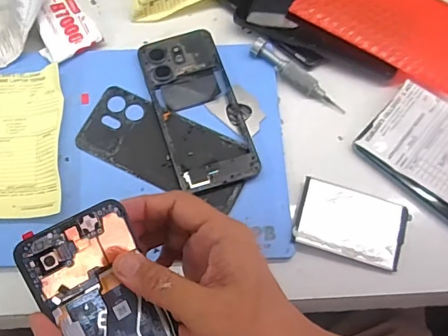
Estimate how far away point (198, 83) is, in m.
0.429
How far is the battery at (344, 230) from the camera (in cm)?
40.8
